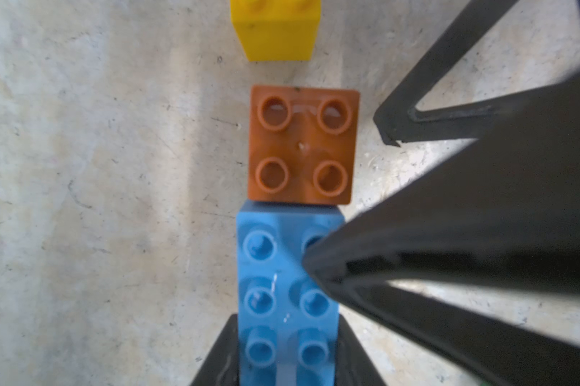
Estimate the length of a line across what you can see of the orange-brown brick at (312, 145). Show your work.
True size ≈ 2.8 cm
Endpoints: (249, 142), (354, 148)
Apparent size = √((354 - 249)² + (148 - 142)²) = 105 px
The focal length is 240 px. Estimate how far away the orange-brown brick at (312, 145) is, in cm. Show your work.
Depth = focal length × true size / apparent size = 240 × 2.8 / 105 = 6.4 cm
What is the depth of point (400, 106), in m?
0.093
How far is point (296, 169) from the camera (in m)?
0.064
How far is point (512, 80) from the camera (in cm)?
11.5
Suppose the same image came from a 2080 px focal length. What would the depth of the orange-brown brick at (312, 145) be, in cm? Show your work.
Depth = focal length × true size / apparent size = 2080 × 2.8 / 105 = 55.5 cm
